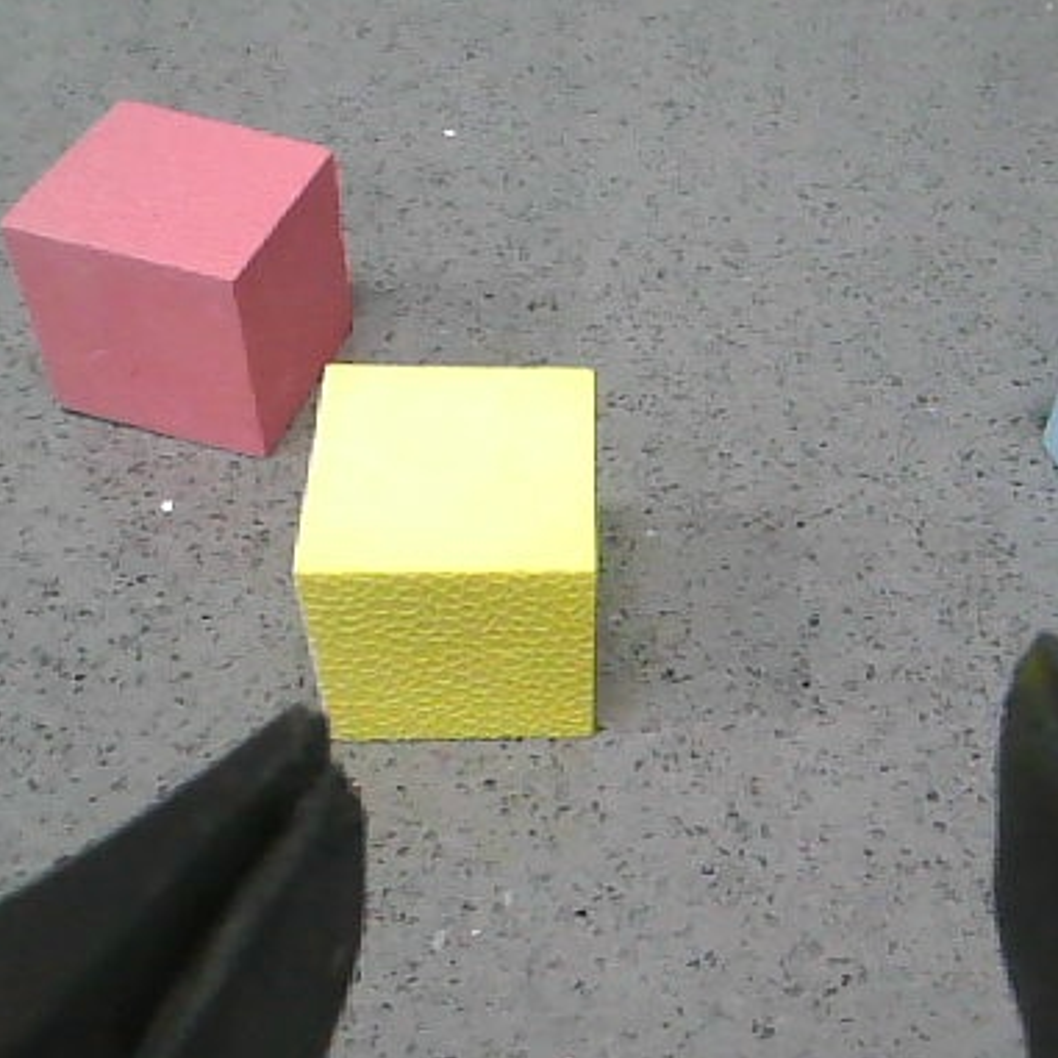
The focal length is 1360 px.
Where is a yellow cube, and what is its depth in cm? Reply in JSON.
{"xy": [445, 551], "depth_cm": 27.3}
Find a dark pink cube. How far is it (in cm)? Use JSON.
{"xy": [173, 245], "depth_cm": 33.1}
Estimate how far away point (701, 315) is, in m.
0.428
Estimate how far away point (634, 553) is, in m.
0.357
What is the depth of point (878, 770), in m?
0.317
